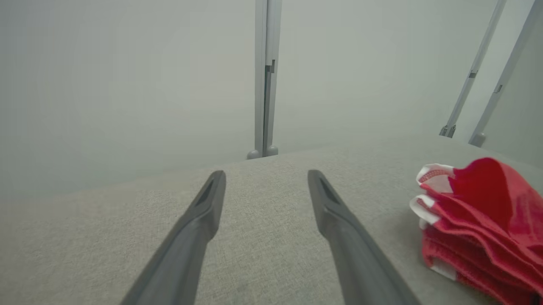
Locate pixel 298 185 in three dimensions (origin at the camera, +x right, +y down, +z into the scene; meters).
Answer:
(0.037, 0.031, 0.279)

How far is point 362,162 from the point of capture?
34.9cm

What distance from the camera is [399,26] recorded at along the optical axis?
2.188 feet

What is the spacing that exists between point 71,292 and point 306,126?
26.49 inches

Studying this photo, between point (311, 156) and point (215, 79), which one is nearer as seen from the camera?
point (311, 156)

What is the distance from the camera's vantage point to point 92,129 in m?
0.469

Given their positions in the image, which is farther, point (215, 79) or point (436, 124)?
point (436, 124)

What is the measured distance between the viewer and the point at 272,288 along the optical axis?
0.510ft

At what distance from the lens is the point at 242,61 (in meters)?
0.534

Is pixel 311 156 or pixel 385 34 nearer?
pixel 311 156

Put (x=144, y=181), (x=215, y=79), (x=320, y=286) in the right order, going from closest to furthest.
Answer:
(x=320, y=286) < (x=144, y=181) < (x=215, y=79)

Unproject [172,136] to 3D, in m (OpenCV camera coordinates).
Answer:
(-0.262, -0.070, 0.550)

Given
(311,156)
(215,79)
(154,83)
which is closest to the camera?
(311,156)

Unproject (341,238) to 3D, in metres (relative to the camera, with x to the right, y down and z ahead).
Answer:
(0.024, 0.026, 0.071)

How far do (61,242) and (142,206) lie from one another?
2.99 inches

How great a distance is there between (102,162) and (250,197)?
18.59 inches

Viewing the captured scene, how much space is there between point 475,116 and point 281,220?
4.091 ft

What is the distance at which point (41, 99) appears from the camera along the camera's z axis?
1.332 ft

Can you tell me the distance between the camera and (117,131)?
0.493 meters

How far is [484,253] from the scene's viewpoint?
0.476 feet

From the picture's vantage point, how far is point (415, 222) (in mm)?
221

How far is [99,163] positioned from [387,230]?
62.5 cm

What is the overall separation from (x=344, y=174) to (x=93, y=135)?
1.828 ft
